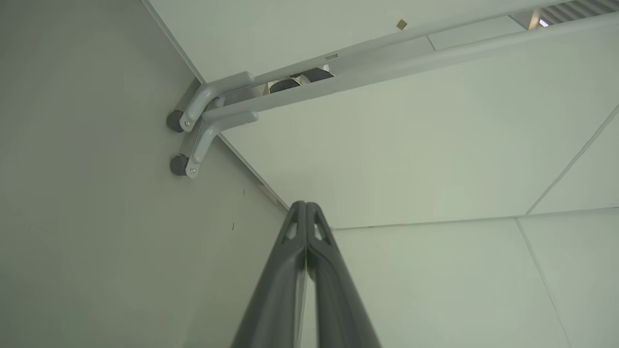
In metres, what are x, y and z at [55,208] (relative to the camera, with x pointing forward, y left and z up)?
(0.336, 0.386, -0.035)

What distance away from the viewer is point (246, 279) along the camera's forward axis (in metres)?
0.71

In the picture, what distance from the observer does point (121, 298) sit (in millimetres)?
398

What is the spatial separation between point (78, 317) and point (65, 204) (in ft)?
0.57

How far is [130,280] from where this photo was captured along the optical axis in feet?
1.37

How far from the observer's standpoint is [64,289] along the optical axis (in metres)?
0.33

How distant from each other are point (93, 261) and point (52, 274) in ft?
0.18

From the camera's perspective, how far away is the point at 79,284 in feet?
1.14

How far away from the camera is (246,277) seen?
28.06 inches

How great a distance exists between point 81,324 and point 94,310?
2.3cm

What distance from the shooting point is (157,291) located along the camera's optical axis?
1.509 ft

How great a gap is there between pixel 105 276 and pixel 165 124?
0.33 meters

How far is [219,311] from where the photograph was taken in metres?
0.59

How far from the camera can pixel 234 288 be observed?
661mm

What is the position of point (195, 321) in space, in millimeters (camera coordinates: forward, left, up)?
(525, 262, -311)

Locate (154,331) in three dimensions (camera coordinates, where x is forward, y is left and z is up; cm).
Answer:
(43.8, 30.1, -28.3)
